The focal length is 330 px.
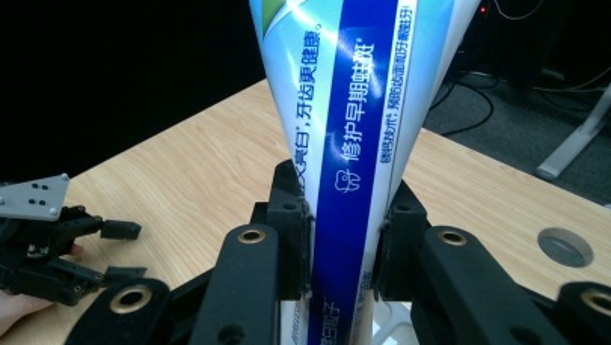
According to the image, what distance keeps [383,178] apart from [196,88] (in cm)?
92.3

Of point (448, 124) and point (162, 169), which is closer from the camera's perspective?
point (162, 169)

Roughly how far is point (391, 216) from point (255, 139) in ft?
1.485

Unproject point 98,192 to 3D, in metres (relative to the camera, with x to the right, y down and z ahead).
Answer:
(-0.292, 0.028, 0.460)

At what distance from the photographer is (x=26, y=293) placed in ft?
0.928

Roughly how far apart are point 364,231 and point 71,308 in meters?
0.388

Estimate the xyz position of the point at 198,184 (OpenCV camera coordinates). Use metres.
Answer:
(-0.148, 0.017, 0.454)

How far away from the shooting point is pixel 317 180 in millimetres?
79

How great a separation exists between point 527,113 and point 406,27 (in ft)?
6.044

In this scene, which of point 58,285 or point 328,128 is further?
point 58,285

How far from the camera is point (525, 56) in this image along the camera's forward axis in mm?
1380

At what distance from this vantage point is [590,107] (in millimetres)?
1554

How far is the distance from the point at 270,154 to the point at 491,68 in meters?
1.829

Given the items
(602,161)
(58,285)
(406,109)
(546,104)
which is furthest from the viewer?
(546,104)

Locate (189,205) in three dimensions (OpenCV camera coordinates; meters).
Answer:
(-0.152, 0.043, 0.428)

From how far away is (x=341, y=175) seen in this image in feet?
0.253

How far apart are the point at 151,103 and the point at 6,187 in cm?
62.4

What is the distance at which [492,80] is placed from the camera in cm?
179.3

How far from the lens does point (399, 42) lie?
68 millimetres

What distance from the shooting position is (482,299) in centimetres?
5.4

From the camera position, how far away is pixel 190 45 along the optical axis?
2.768ft

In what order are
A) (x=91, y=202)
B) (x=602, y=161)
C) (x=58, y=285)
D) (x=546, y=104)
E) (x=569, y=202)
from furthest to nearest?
(x=546, y=104)
(x=602, y=161)
(x=91, y=202)
(x=569, y=202)
(x=58, y=285)

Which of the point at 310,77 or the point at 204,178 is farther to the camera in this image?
the point at 204,178
